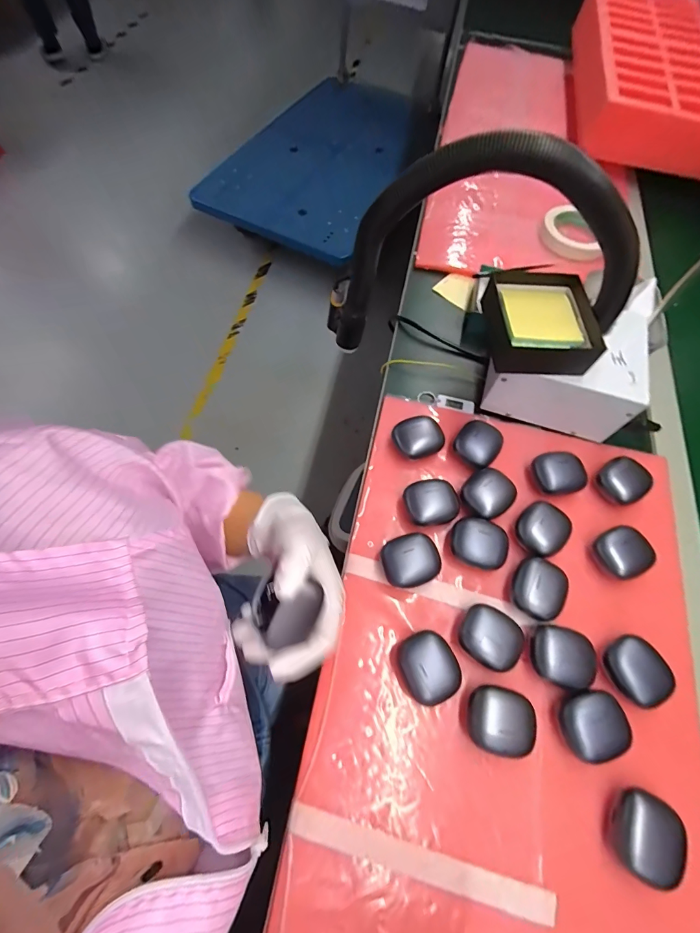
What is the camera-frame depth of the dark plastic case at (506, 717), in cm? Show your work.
Edge pixels: (501, 687), (501, 756)
Actual size across the view ≈ 5.9 cm
Size in the image = 756 − 687 = 69 px
Focal length ≈ 390 px
Distance from the camera = focal length × actual size ÷ size in the image = 390 × 5.9 ÷ 69 = 33.3 cm
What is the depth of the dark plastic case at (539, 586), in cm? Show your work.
Edge pixels: (539, 558), (539, 622)
Actual size across the view ≈ 6.4 cm
Size in the image = 622 − 558 = 64 px
Distance from the camera = focal length × actual size ÷ size in the image = 390 × 6.4 ÷ 64 = 39.0 cm
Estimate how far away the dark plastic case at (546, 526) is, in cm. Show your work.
Edge pixels: (523, 511), (562, 547)
Actual size across the view ≈ 5.7 cm
Size in the image = √((562 − 523)² + (547 − 511)²) = 53 px
Distance from the camera = focal length × actual size ÷ size in the image = 390 × 5.7 ÷ 53 = 41.9 cm
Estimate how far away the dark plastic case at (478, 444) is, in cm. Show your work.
Edge pixels: (490, 424), (463, 462)
Actual size across the view ≈ 5.4 cm
Size in the image = √((490 − 463)² + (462 − 424)²) = 47 px
Distance from the camera = focal length × actual size ÷ size in the image = 390 × 5.4 ÷ 47 = 44.8 cm
